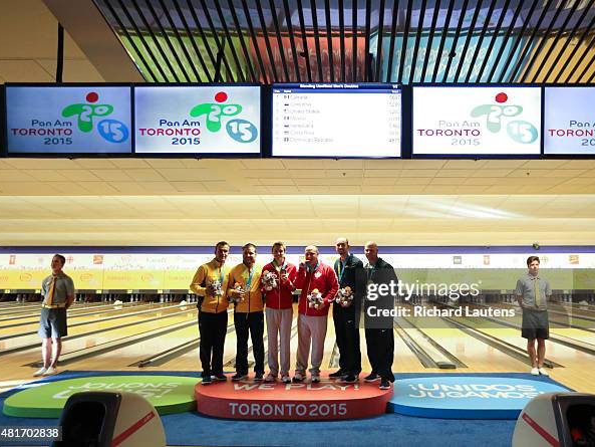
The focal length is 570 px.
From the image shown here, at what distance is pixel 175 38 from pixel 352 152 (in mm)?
1491

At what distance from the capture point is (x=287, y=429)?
4082 mm

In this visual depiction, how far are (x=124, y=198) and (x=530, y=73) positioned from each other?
7487 mm

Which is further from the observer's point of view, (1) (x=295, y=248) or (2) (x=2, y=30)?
(1) (x=295, y=248)

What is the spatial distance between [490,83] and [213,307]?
9.43 feet

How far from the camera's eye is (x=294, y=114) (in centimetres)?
398

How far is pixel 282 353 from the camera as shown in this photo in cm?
506

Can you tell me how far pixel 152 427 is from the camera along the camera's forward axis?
222cm

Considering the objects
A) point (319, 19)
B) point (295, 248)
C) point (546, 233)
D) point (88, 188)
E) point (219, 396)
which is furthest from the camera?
point (295, 248)

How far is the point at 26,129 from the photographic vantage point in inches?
156

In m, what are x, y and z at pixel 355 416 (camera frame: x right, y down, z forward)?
(0.44, 1.47, 4.37)

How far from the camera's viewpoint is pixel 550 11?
137 inches

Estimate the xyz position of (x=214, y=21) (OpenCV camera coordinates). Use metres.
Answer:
(-0.54, -1.30, 3.71)

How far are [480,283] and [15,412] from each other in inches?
175

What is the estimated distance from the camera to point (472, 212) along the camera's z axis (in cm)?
1140

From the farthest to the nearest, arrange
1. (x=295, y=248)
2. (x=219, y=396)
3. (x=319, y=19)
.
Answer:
(x=295, y=248) > (x=219, y=396) > (x=319, y=19)

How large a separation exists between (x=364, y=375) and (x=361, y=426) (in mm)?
1238

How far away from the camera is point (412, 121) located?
3936 mm

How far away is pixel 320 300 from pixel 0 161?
4701 millimetres

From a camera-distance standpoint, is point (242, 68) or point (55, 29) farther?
point (242, 68)

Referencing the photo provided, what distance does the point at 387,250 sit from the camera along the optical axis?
19221 mm

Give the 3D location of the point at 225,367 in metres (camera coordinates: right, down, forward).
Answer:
(-0.89, 1.76, 7.03)

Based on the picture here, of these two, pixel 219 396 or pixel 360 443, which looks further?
pixel 219 396
